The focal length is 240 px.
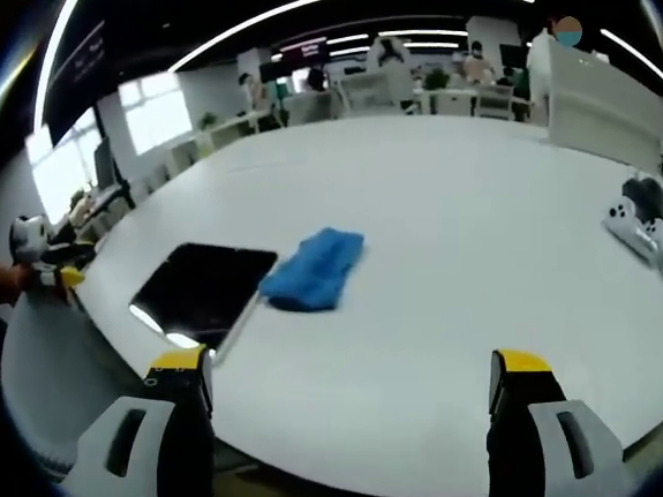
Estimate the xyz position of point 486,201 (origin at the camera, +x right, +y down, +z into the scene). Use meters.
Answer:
(0.239, -0.072, 0.317)

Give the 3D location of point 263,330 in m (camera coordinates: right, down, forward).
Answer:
(-0.066, 0.080, 0.221)

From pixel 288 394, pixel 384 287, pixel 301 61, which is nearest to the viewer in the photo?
pixel 288 394

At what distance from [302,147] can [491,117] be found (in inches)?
106.27

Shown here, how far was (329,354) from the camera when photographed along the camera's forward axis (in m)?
0.190

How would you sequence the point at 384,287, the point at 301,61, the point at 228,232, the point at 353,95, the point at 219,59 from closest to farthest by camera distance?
the point at 384,287
the point at 228,232
the point at 353,95
the point at 301,61
the point at 219,59

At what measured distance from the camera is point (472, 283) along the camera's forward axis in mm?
213

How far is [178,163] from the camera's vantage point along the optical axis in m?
3.800

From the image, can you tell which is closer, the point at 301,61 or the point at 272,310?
the point at 272,310

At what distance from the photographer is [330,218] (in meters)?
0.354

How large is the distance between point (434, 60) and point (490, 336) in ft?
21.215

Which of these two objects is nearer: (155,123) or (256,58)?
(155,123)

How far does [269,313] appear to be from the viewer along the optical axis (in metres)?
0.237

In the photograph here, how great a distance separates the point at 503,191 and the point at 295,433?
43.8 centimetres

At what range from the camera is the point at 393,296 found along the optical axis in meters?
0.223

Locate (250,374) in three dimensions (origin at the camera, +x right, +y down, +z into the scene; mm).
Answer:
(-71, 110, 184)

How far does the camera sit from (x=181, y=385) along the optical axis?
6.5 centimetres

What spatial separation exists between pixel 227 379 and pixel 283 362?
56mm

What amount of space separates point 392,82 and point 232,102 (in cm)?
528.7

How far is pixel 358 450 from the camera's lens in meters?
0.123

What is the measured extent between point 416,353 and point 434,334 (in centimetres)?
2.3

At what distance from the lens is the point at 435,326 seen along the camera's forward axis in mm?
188

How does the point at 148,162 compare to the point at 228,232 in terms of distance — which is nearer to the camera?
the point at 228,232
